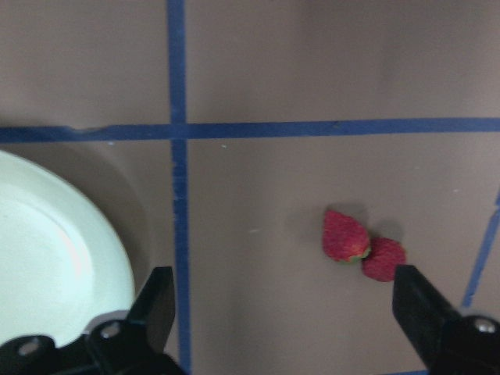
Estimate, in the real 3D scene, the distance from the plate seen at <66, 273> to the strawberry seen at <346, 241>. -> Roughly 18.2 cm.
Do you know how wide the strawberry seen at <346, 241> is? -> Roughly 3.0 cm.
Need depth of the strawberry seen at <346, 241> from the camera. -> Roughly 24.8 cm.
